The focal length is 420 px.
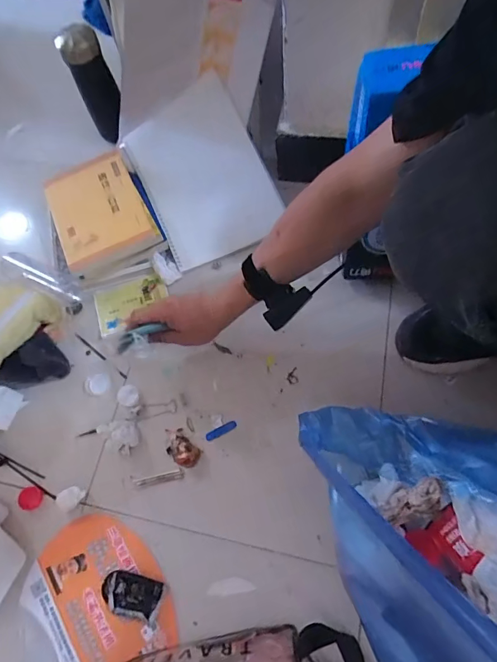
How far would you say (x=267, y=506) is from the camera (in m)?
0.57

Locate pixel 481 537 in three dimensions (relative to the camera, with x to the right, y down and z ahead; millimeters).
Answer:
(204, 181, 367)

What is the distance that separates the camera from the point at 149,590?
20.75 inches

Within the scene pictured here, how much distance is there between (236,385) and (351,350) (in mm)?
182

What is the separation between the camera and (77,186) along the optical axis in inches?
26.79

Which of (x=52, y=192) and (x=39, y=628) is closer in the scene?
(x=39, y=628)

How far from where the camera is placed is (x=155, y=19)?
64.3cm

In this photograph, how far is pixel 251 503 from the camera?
0.57 meters

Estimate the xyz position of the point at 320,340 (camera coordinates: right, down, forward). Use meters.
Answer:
(0.112, 0.015, 0.652)

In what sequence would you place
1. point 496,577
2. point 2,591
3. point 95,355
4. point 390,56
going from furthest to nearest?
point 95,355 > point 2,591 > point 390,56 > point 496,577

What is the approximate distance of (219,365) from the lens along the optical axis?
0.64 m

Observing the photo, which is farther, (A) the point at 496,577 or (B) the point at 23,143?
(B) the point at 23,143

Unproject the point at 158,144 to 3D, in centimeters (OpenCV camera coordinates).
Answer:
(-15.0, -31.0, 69.6)

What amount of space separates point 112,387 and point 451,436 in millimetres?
463

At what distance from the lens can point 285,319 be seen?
1.848 ft

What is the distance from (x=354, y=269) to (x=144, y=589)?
521mm

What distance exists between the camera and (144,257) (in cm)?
68.4

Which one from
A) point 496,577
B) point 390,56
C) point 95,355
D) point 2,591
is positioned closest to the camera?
point 496,577

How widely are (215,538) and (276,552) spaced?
3.19 inches

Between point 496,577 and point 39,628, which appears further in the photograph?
point 39,628

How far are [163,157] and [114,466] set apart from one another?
19.48 inches

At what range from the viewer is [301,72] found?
0.57 meters

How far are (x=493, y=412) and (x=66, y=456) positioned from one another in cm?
61.1
